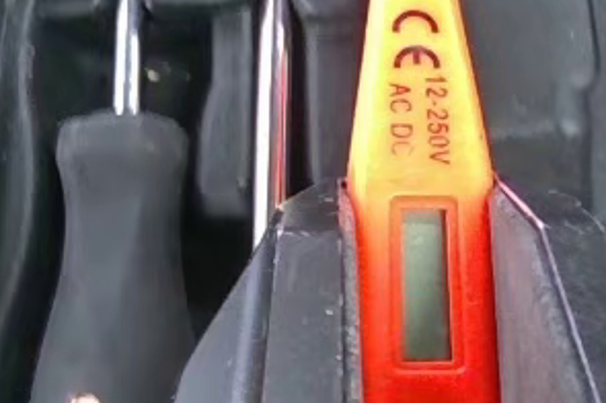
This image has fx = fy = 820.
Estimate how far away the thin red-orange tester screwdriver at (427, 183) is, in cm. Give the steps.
True size ≈ 1.7 cm
Edges: (346, 188), (494, 180)
Size in the image = √((494 - 346)² + (188 - 180)²) = 148 px
Depth = focal length · true size / size in the image = 820 · 1.7 / 148 = 9.4 cm
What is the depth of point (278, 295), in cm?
7.3
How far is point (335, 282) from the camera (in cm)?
7.5
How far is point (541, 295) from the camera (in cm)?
7.3
